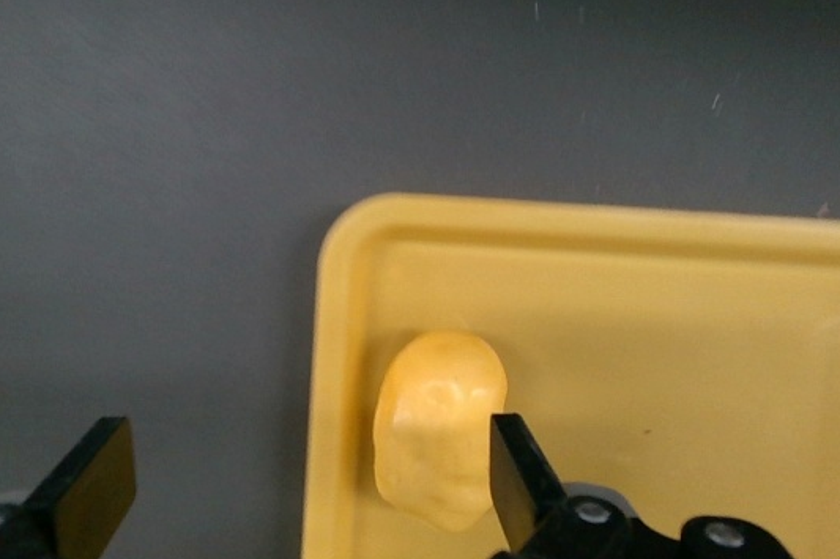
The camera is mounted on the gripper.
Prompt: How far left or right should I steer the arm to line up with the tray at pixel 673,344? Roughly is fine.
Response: Right 18 cm.

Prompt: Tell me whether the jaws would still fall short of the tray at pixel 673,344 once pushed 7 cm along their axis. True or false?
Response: True.

